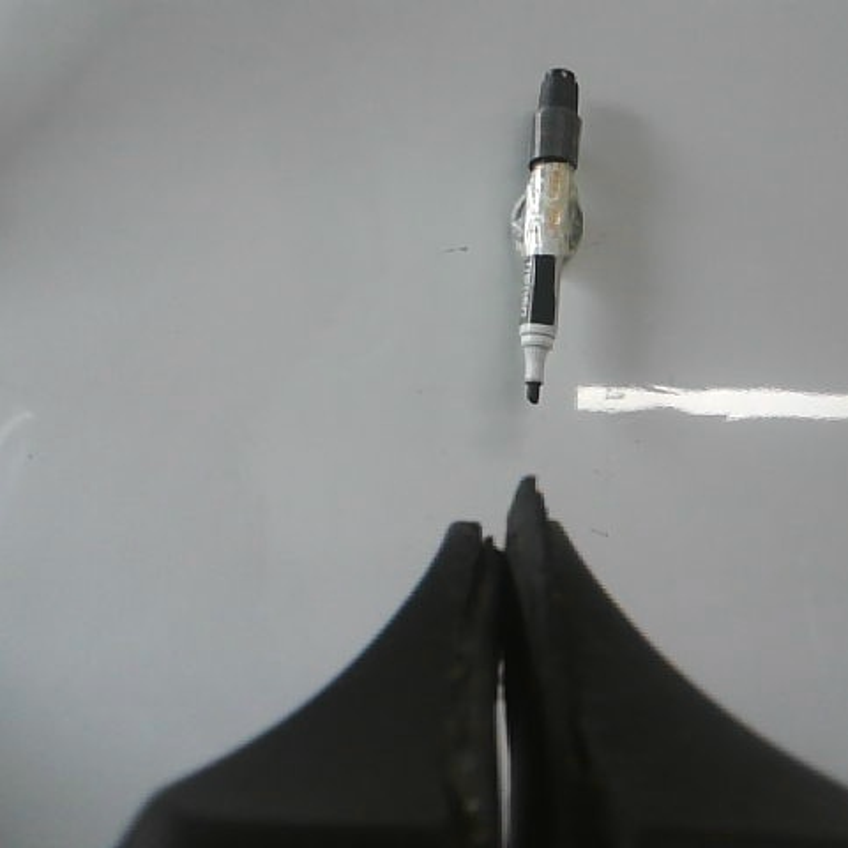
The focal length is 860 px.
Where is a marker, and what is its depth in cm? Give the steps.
Pixel: (545, 239)
Edges: (547, 73), (547, 357)
Size in the image = 357 − 73 = 284 px
Real size ≈ 11.7 cm
Depth = focal length × real size / size in the image = 860 × 11.7 / 284 = 35.4 cm
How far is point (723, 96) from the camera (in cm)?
37.3
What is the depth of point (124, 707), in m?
0.35
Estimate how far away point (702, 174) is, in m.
0.37
